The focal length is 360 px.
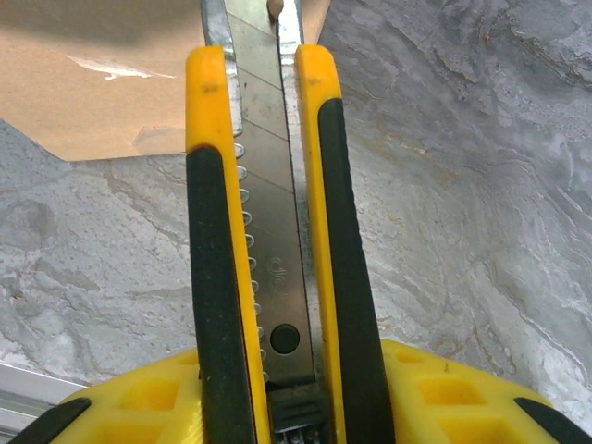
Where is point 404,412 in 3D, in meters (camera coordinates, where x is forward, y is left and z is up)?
(0.061, -0.018, -0.032)

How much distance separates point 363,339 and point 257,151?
0.04 metres

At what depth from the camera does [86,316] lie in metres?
0.20

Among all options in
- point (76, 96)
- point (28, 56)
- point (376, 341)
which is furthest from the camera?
point (76, 96)

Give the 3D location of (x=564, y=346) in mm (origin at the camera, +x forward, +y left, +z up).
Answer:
(245, -183, -85)

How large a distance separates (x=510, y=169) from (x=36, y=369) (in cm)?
32.6

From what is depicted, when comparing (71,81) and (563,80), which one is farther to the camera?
(563,80)

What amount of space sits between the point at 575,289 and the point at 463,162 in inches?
4.71

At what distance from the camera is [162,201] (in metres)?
0.22

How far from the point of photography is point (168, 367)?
7.3 centimetres

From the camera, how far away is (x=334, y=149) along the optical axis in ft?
0.23

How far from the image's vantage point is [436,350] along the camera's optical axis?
231mm

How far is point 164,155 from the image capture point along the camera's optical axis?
0.22 metres

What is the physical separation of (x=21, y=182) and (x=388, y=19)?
266mm

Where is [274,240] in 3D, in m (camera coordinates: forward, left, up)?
(0.079, 0.005, -0.004)

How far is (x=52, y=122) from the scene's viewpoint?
15.3 centimetres

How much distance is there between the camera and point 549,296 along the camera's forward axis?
0.817ft

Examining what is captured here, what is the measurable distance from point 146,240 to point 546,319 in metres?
0.27

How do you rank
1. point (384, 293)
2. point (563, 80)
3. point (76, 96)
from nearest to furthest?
point (76, 96) → point (384, 293) → point (563, 80)

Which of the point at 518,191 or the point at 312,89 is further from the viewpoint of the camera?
the point at 518,191

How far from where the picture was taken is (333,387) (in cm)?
6.6

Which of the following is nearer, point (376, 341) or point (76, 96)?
point (376, 341)

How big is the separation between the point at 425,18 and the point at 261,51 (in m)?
0.25
